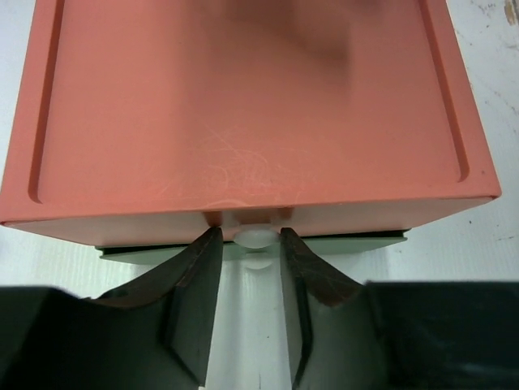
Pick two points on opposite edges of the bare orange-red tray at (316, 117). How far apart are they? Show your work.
Physical span: about 17.0 cm
Edges: (15, 122), (479, 122)
Span in the image = 479 - 15 = 464 px
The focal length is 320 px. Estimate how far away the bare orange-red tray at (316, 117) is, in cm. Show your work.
Depth = focal length * physical span / span in the image = 320 * 17.0 / 464 = 11.7 cm
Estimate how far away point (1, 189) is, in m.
0.107
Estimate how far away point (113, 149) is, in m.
0.115
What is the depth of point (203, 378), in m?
0.114
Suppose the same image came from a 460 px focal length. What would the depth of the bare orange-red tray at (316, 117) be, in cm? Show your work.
Depth = focal length * physical span / span in the image = 460 * 17.0 / 464 = 16.9 cm
